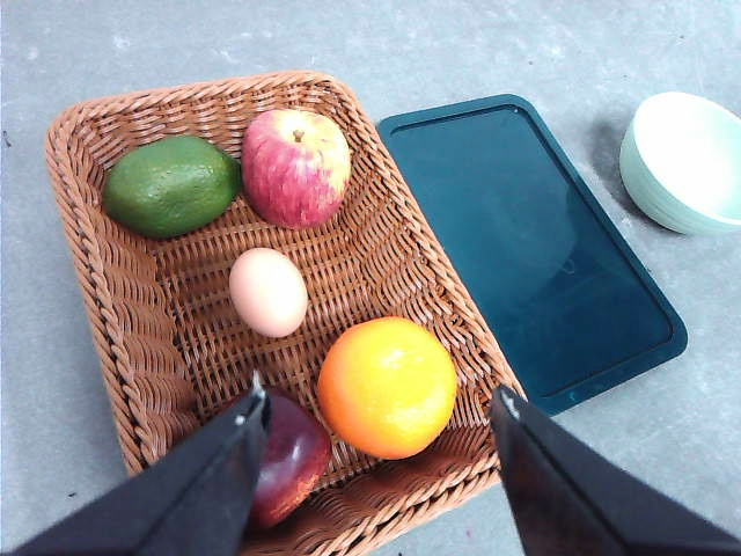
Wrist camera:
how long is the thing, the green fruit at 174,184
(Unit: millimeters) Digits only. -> 84
